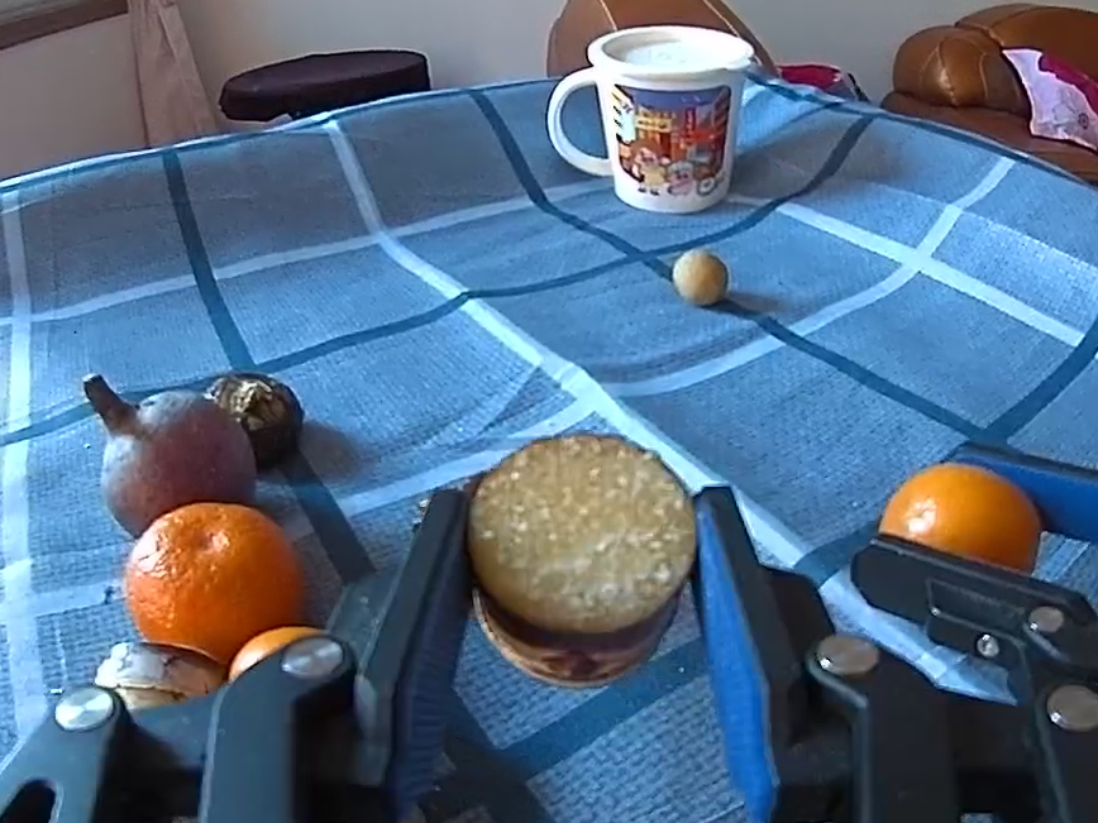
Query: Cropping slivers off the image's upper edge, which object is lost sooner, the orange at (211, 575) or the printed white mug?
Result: the printed white mug
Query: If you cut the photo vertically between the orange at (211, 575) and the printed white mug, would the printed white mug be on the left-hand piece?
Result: no
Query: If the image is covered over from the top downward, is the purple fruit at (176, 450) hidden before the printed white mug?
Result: no
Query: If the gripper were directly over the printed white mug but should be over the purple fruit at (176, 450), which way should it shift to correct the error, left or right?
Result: left
